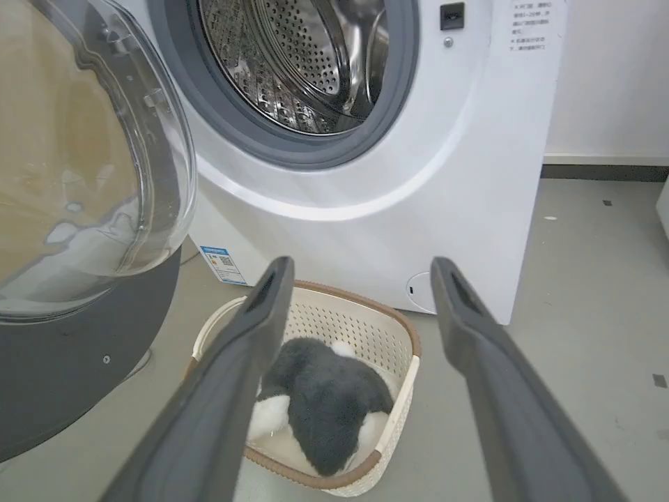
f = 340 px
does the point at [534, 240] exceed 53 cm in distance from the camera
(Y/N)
Y
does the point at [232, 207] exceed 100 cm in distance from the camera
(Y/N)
N
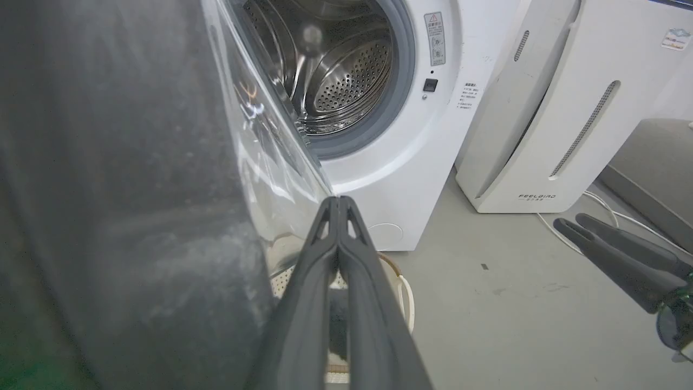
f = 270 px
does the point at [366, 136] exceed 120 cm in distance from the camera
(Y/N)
N
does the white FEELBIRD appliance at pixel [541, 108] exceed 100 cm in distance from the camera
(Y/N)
N
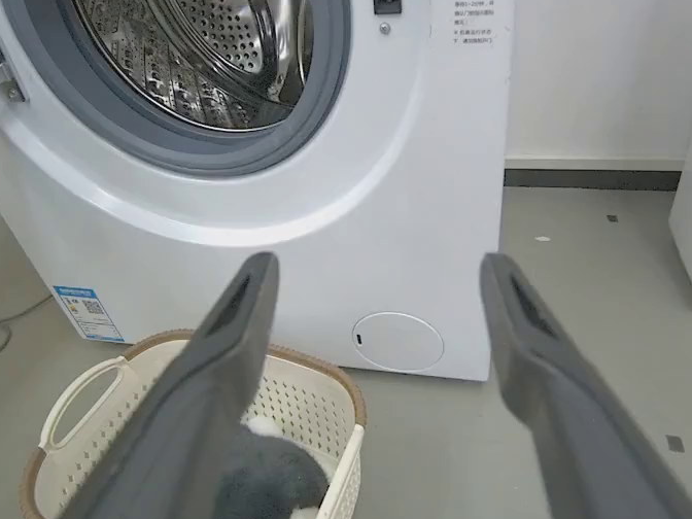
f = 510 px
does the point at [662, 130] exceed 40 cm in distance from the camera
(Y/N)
Y
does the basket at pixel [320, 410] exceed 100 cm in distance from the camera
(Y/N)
N
